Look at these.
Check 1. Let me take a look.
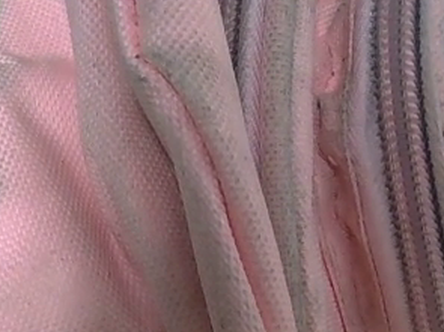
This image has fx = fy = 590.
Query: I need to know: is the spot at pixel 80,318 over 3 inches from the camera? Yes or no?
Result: yes
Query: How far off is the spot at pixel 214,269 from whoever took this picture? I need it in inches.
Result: about 3.0 inches
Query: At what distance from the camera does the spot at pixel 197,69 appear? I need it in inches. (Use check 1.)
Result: about 3.2 inches
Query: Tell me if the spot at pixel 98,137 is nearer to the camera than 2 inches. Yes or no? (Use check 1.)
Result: no
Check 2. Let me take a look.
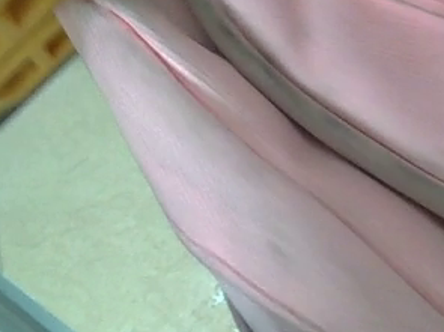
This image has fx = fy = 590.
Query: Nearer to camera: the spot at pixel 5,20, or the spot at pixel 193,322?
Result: the spot at pixel 5,20
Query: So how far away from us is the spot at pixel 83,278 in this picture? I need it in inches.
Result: about 9.4 inches
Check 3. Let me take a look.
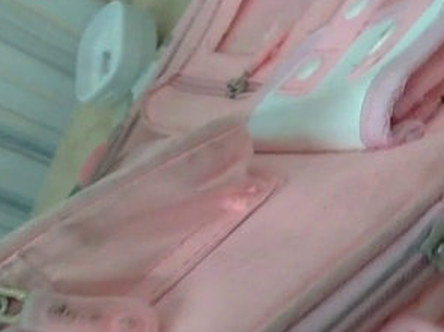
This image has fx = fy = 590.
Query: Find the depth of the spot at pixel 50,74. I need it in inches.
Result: about 30.6 inches
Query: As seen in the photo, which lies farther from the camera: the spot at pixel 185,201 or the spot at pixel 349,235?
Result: the spot at pixel 185,201
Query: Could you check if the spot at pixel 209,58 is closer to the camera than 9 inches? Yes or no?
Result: no
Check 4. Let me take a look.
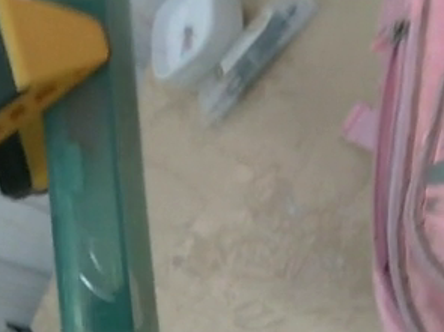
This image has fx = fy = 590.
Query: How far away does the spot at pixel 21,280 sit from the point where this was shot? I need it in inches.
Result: about 28.4 inches
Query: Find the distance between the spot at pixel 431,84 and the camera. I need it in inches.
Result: about 10.3 inches
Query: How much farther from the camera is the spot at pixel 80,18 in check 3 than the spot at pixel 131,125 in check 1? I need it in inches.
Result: 27.7 inches
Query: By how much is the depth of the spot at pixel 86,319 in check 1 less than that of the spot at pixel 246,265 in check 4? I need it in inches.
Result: 13.1 inches
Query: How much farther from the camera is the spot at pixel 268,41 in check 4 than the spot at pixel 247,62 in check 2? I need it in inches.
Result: 15.7 inches
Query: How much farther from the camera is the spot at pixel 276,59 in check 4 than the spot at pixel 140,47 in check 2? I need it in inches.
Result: 15.8 inches
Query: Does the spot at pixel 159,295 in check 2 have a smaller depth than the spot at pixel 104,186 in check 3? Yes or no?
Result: no
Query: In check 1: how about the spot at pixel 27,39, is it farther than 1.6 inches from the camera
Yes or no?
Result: yes
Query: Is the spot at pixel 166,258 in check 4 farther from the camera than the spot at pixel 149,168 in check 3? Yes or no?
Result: yes
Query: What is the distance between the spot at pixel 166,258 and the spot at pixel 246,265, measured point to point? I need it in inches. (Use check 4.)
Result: about 4.2 inches
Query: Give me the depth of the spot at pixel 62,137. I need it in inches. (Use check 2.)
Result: about 9.6 inches
